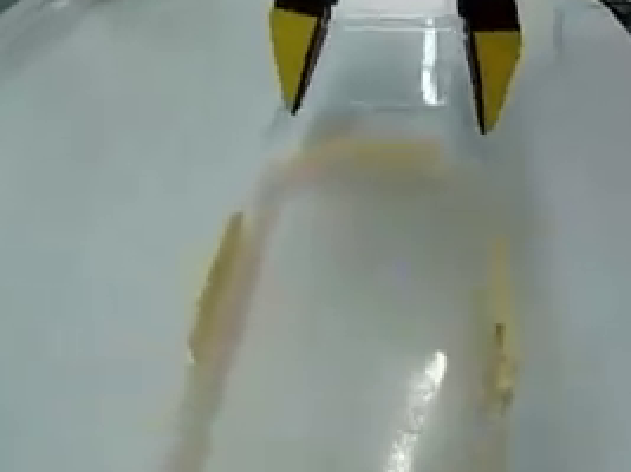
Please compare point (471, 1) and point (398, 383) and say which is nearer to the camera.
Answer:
Point (398, 383).
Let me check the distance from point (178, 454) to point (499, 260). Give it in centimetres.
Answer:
Approximately 14.6 cm.
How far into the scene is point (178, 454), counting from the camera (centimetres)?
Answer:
Approximately 16.3 cm.
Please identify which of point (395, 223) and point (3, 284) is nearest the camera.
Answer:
Point (395, 223).
